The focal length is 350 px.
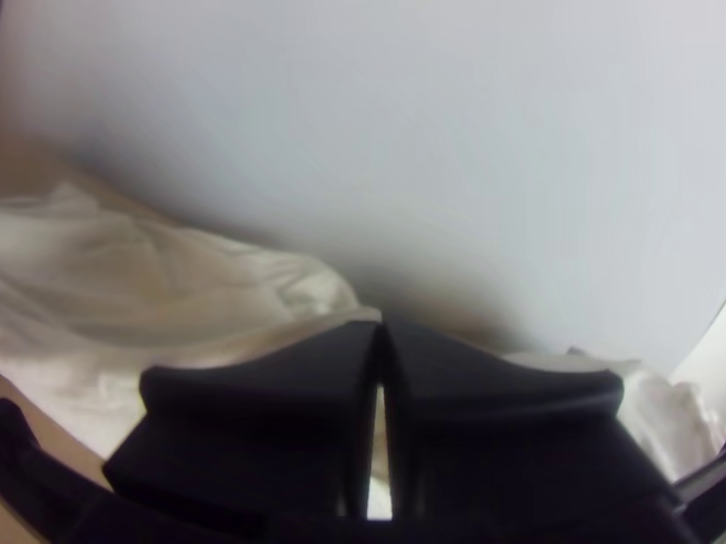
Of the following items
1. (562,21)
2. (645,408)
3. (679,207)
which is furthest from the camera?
(679,207)

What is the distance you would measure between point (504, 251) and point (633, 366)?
27.2 centimetres

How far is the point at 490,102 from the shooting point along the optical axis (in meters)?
0.38

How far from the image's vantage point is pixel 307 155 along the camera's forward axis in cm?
47.1

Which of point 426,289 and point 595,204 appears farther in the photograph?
point 426,289

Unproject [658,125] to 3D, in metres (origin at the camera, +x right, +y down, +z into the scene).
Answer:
(0.429, -0.198, 0.329)

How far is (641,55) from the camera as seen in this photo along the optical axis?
288 millimetres

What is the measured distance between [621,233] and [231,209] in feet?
2.06

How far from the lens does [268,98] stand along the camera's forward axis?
0.43 m

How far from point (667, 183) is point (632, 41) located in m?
0.22

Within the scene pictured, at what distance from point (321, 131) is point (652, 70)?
0.50 meters

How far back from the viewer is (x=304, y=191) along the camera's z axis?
49.9 cm

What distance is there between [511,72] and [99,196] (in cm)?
62.0

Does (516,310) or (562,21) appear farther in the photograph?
(516,310)

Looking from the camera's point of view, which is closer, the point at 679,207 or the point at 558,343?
the point at 679,207

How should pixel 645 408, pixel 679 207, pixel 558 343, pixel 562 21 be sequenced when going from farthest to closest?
pixel 558 343
pixel 679 207
pixel 562 21
pixel 645 408

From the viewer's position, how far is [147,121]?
482 millimetres

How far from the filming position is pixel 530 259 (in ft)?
1.57

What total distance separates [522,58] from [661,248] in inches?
15.22

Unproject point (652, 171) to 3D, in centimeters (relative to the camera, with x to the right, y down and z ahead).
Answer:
(43.1, -13.5, 36.5)

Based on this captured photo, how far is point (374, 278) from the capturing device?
0.55 metres

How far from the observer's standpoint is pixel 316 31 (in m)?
0.38

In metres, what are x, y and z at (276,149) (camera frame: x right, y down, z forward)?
(-0.128, -0.176, 0.473)
